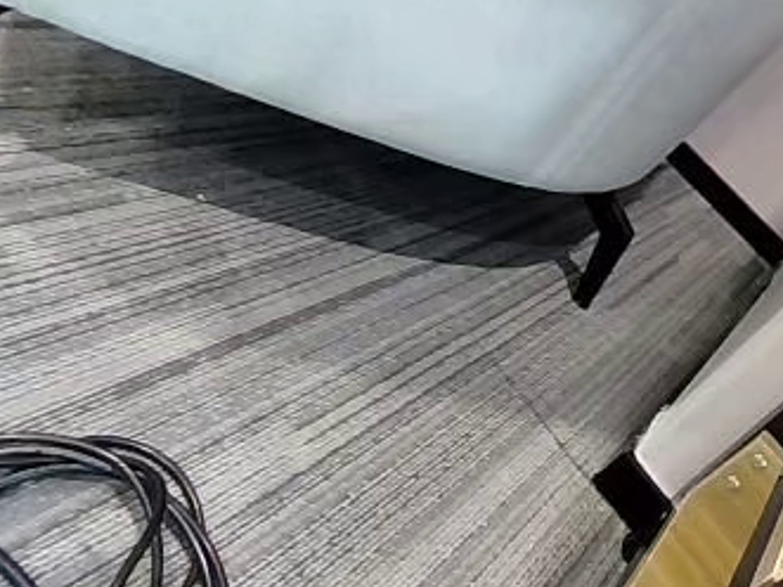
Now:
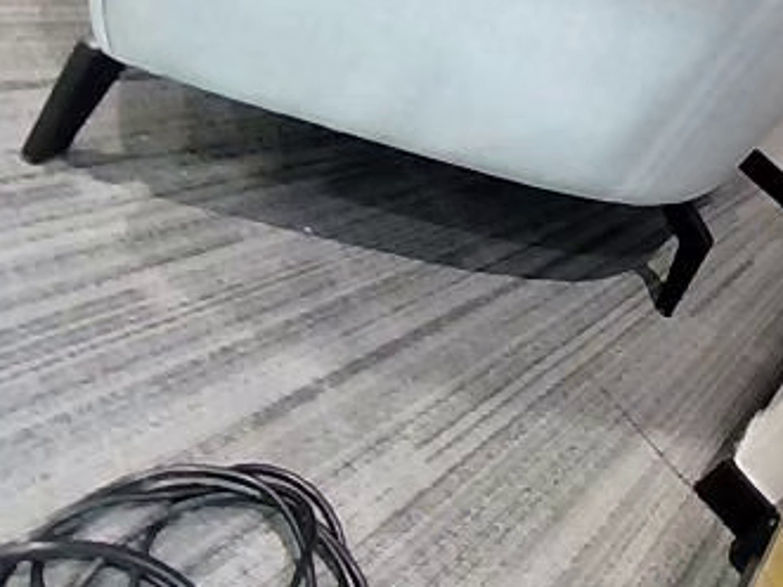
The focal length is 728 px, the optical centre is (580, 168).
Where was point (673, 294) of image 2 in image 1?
[591, 286]
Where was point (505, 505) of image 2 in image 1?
[387, 491]
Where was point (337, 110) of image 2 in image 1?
[233, 69]
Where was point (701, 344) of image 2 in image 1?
[616, 337]
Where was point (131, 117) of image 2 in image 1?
[14, 66]
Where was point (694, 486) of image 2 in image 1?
[592, 478]
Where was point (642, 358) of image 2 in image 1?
[552, 348]
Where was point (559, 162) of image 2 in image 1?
[470, 140]
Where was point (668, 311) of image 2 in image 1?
[585, 303]
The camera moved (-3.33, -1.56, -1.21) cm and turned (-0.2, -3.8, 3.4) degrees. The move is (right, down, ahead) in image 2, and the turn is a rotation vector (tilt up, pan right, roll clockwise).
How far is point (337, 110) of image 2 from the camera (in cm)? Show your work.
Match in image 1: (233, 69)
Lens distortion: small
Corrected for the turn = (233, 69) rotated by (0.2, 3.8, -3.4) degrees = (285, 88)
Shift in x = 285 - 337 = -52 px
Pixels from centre = 285 - 580 = -295 px
Depth = (focal length × move right - pixels from centre × move ahead) / shift = (728 × (-3.33) - (-295) × (-1.21)) / (-52) = (-2424.24 - 356.95) / (-52) = -2781.19 / (-52) = 53.5 cm
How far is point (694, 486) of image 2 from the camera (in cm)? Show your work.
Match in image 1: (592, 478)
Lens distortion: small
Corrected for the turn = (592, 478) rotated by (0.2, 3.8, -3.4) degrees = (659, 474)
Shift in x = 659 - 694 = -35 px
Pixels from centre = 659 - 580 = 79 px
Depth = (focal length × move right - pixels from centre × move ahead) / shift = (728 × (-3.33) - 79 × (-1.21)) / (-35) = (-2424.24 - (-95.59)) / (-35) = -2328.65 / (-35) = 66.5 cm
